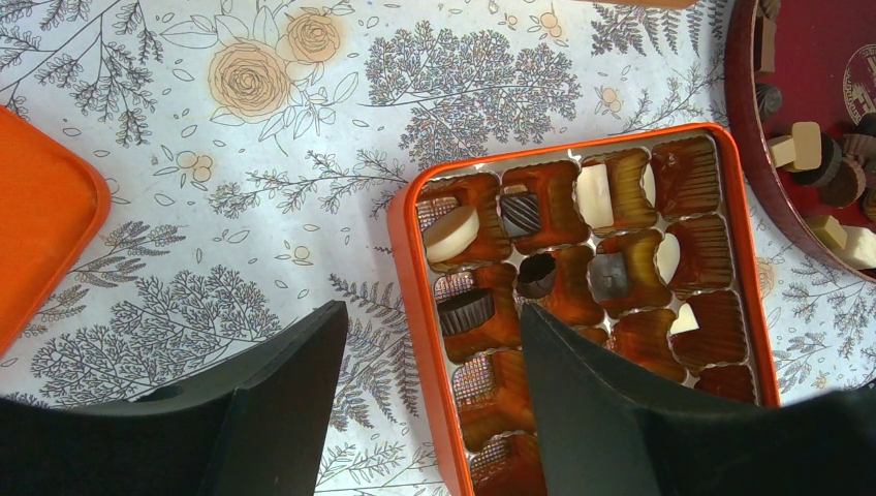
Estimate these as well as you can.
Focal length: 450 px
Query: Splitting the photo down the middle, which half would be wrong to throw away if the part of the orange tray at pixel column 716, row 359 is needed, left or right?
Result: right
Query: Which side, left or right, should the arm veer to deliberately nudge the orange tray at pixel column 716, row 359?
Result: right
